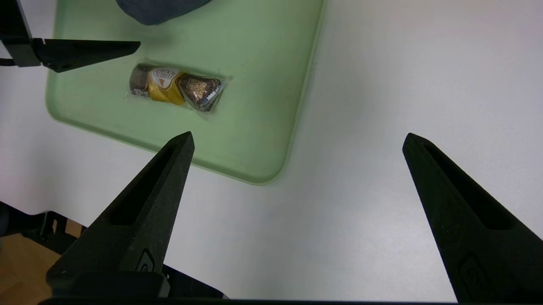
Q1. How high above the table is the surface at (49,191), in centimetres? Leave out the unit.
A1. 0.0

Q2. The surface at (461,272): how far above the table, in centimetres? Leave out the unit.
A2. 20.7

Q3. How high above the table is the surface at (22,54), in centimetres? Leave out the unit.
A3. 14.8

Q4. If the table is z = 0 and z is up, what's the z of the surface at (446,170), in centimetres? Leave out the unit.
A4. 19.1

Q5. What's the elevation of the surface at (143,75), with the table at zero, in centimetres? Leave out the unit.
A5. 3.4

